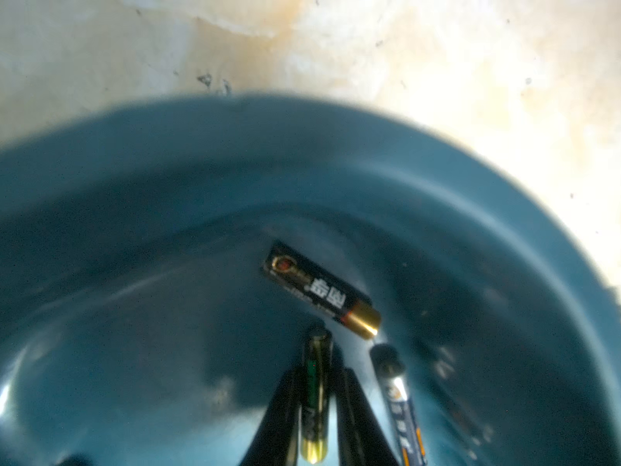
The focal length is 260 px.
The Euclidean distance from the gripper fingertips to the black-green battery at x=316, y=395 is 0.9cm.
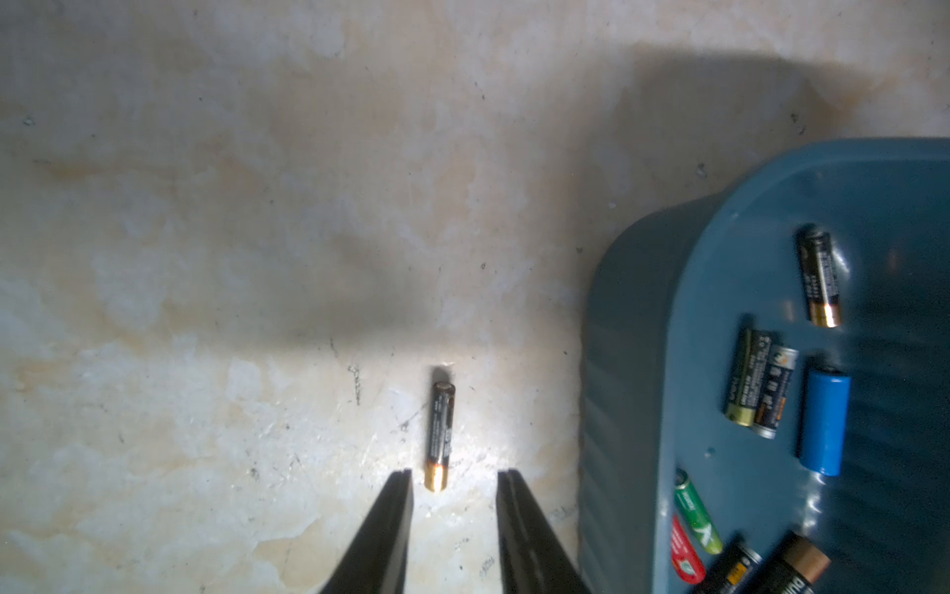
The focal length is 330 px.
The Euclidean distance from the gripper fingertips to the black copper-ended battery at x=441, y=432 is 4.5cm.
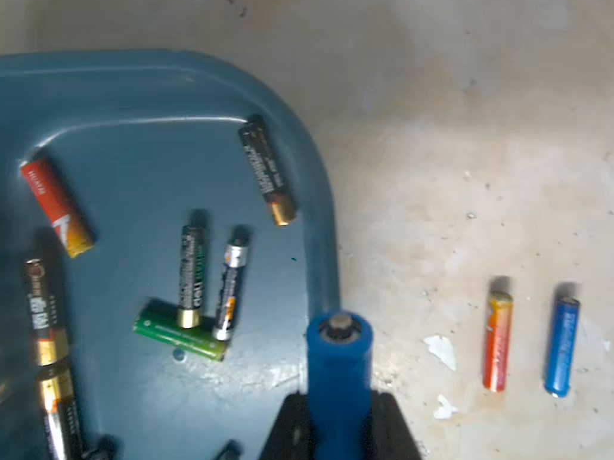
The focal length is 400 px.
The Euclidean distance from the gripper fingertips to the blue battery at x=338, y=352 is 2.8cm.
